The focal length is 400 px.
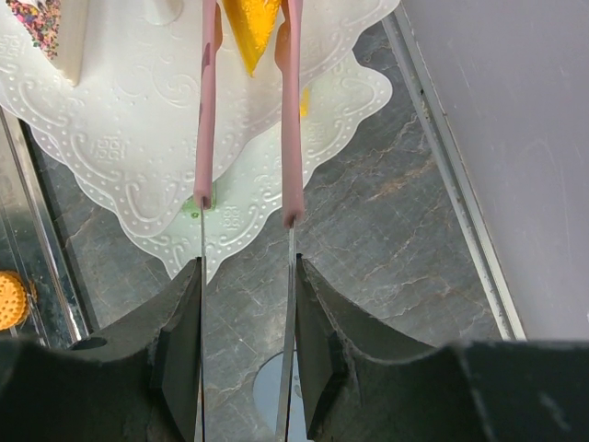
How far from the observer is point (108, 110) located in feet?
0.647

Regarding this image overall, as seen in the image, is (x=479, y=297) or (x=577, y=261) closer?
(x=577, y=261)

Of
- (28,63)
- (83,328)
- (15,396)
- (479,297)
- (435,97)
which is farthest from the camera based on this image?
(435,97)

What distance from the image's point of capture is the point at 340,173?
0.358m

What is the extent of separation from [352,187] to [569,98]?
0.525 ft

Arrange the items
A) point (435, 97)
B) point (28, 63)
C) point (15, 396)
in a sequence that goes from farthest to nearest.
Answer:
point (435, 97) > point (28, 63) > point (15, 396)

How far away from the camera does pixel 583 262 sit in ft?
1.031

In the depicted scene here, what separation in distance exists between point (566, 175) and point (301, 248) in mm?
201

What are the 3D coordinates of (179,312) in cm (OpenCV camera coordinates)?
(-2.7, 2.1, 9.0)

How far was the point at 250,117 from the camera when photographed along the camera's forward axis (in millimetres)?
212

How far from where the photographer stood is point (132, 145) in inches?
7.83

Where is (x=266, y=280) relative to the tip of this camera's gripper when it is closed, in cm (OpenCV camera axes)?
(-0.8, 3.4, 19.4)

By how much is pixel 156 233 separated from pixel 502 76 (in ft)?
0.969

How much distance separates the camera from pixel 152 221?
193mm

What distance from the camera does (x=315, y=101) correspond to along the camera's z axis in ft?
1.129

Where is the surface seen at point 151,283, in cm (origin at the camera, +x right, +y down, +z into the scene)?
(-12.4, 5.4, 33.2)

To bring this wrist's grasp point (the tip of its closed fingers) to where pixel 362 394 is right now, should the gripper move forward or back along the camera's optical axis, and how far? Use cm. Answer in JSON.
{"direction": "back", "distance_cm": 9.2}

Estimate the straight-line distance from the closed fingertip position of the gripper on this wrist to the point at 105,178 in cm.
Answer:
9.9

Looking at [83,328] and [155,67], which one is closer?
[155,67]

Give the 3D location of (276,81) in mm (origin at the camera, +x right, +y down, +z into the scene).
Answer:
(-10, -76, 216)

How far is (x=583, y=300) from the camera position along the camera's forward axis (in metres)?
0.326

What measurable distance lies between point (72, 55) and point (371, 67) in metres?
0.262

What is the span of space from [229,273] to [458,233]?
20.4 centimetres

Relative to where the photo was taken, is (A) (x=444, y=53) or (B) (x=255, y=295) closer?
(B) (x=255, y=295)

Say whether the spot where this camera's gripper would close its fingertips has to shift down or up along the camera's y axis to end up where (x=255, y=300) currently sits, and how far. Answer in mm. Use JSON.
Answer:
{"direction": "down", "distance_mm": 51}

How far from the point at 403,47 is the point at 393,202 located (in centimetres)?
15.5

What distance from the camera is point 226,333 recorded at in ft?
1.100
